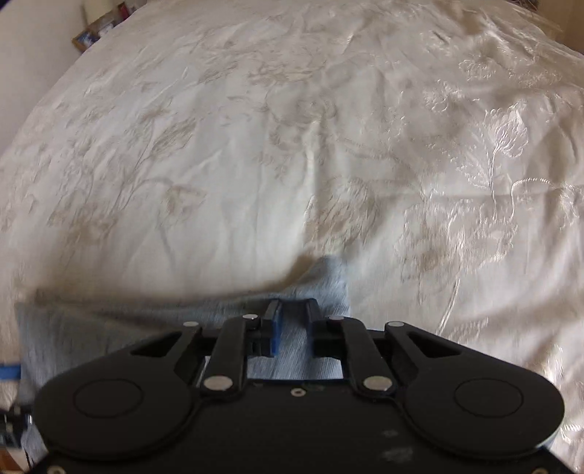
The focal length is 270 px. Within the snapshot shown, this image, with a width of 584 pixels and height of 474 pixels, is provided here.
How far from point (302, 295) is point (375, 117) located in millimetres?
184

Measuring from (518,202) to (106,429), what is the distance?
274mm

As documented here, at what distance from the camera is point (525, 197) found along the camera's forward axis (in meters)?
0.175

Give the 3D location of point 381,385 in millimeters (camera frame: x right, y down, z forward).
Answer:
(19, 33, 56)

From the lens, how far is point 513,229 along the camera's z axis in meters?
0.168

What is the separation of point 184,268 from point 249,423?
0.535 ft

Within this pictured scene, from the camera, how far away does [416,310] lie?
156 mm

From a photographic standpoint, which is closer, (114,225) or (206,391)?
(206,391)

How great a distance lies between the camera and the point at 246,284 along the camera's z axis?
7.00 inches

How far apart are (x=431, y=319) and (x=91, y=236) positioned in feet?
1.000

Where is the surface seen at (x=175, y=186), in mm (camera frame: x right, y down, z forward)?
(-111, -54, 224)

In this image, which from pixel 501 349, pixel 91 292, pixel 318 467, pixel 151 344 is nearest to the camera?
pixel 318 467

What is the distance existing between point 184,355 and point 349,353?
4.8cm

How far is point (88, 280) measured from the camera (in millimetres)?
198

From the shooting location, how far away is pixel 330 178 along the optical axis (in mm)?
206

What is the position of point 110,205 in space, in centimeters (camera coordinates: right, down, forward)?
(-19.4, -4.2, 23.1)

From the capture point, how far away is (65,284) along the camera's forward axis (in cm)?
20.1

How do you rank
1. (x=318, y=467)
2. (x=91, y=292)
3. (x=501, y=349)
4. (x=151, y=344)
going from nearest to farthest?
(x=318, y=467)
(x=151, y=344)
(x=501, y=349)
(x=91, y=292)

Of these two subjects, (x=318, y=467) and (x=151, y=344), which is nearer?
(x=318, y=467)

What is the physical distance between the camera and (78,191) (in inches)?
10.01

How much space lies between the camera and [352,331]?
0.089 meters

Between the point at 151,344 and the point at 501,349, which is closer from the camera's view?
the point at 151,344

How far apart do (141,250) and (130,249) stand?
14mm
